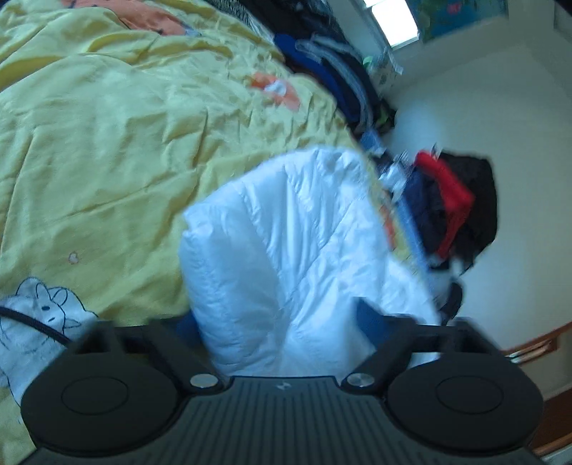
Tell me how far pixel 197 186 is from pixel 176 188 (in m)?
0.019

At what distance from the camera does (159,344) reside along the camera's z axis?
0.240 ft

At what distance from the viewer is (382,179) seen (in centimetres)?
76.3

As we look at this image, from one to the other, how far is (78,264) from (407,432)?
139 mm

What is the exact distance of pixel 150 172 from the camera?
0.146 m

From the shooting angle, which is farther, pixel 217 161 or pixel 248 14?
pixel 248 14

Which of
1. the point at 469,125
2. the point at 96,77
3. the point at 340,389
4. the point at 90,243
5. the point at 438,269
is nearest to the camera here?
the point at 340,389

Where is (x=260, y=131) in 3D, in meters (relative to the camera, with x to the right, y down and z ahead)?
(-0.024, -0.111, 0.264)

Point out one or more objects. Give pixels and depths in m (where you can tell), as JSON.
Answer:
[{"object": "white quilted garment", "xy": [286, 233]}, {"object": "yellow bedcover", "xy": [125, 143], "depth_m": 0.137}]

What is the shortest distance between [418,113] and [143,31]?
108.01 inches

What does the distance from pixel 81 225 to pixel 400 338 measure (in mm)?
147

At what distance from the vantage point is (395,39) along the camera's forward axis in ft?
5.588

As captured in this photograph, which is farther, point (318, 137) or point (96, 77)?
point (318, 137)

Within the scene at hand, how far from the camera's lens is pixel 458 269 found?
1.595 metres

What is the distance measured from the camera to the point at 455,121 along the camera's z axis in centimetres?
198.1

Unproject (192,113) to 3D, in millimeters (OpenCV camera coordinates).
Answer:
(-70, -95, 181)

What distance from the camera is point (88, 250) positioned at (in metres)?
0.105

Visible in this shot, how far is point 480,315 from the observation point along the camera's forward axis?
1.703 meters
